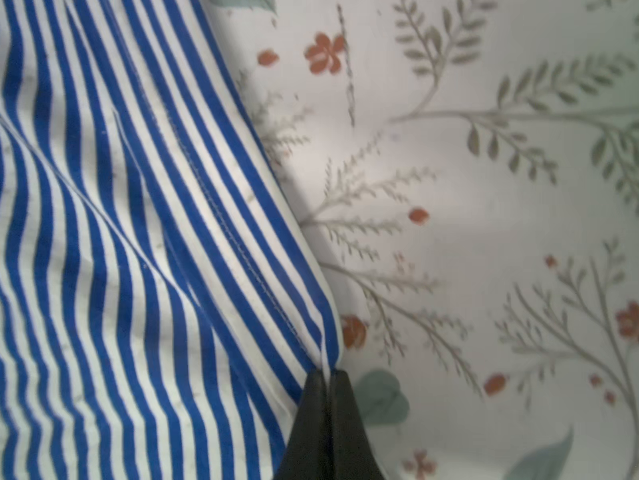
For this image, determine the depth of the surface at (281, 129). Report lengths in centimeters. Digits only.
10.5
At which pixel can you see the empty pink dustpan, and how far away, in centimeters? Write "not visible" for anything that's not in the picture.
not visible
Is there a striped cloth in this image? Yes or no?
yes
